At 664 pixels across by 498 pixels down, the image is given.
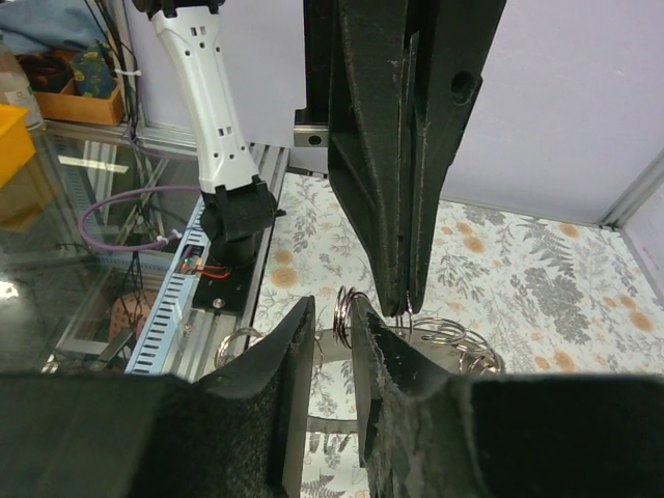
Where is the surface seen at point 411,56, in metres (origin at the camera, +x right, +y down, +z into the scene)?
(0.024, -0.063, 0.130)

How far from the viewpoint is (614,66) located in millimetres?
665

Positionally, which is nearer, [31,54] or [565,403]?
[565,403]

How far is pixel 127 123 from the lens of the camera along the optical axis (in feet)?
2.526

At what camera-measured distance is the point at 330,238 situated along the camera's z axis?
0.677 m

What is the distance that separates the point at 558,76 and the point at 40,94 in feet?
2.942

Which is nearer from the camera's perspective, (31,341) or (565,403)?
(565,403)

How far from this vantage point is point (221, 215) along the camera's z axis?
48.9 centimetres

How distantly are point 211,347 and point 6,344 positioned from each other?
23.0cm

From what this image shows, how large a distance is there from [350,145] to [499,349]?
51.5 cm

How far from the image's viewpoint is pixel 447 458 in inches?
1.34

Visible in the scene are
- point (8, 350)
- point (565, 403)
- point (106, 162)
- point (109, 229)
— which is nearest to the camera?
point (565, 403)

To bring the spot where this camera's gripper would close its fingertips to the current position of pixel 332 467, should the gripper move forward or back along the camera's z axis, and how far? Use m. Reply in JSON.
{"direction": "forward", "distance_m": 0.296}

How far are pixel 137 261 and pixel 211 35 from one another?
323mm

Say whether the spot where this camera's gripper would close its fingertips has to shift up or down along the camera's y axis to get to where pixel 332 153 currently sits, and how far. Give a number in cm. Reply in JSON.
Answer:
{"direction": "up", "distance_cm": 6.4}

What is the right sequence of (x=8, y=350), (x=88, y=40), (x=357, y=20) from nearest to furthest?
1. (x=357, y=20)
2. (x=8, y=350)
3. (x=88, y=40)

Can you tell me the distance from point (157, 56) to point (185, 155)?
171 mm

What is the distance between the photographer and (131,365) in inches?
18.84

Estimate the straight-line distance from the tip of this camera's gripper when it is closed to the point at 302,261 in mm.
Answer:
486

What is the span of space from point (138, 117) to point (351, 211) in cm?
73.4

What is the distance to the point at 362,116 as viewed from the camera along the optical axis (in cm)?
13.3

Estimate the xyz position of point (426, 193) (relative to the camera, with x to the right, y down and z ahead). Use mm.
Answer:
(31, -21, 140)

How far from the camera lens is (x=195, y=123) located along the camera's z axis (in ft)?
1.503

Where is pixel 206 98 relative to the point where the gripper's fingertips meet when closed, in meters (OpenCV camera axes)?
(-0.141, -0.190, 0.294)

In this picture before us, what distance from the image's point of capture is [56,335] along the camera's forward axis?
485 millimetres

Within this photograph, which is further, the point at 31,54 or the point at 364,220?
the point at 31,54

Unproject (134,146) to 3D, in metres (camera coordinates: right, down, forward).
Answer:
(-0.372, -0.198, 0.745)
